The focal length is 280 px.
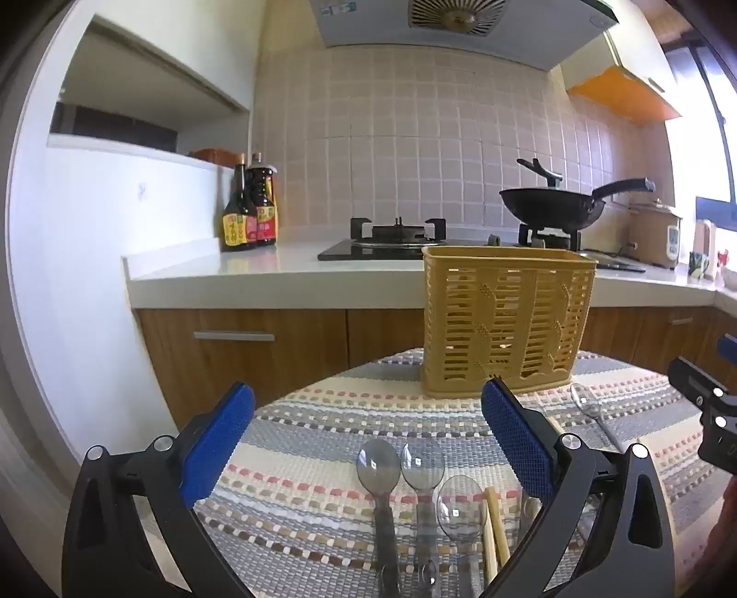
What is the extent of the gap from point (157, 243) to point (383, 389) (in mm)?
517

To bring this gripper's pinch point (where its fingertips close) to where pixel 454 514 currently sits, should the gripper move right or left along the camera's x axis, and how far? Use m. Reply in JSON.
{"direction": "right", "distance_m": 0.059}

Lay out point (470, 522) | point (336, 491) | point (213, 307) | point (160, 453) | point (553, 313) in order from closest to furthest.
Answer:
1. point (160, 453)
2. point (470, 522)
3. point (336, 491)
4. point (553, 313)
5. point (213, 307)

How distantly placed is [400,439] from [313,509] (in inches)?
3.82

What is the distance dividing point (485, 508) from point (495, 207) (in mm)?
941

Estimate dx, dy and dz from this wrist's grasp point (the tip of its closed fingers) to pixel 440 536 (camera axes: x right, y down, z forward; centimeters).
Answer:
(4.6, 11.3, 0.1)

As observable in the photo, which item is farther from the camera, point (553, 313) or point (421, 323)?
point (421, 323)

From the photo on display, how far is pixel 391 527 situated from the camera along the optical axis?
0.141 meters

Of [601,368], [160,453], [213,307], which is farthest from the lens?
[213,307]

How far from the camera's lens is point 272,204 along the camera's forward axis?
2.571ft

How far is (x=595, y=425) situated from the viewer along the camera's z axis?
19.1 cm

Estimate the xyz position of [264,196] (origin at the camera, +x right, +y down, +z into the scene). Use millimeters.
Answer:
(-305, -321, 750)

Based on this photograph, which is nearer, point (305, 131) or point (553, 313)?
point (553, 313)

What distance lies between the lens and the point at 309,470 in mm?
193

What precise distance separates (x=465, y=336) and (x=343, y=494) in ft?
0.565

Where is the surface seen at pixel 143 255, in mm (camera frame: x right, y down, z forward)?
(-423, -94, 404)

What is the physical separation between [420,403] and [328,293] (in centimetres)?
17.7

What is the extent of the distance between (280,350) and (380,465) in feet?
0.837

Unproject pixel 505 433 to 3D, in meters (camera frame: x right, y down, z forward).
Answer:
(0.048, 0.045, 0.084)

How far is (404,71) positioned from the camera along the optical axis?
0.734m

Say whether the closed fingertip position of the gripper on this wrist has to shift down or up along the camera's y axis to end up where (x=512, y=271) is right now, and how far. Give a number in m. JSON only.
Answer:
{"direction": "up", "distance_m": 0.064}

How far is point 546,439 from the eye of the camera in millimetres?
64

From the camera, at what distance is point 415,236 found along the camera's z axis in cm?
60.7

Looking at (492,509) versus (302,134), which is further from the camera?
(302,134)

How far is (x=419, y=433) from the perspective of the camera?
22.9cm

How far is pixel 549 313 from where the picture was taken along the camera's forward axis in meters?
0.235

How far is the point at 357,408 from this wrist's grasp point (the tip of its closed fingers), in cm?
15.4
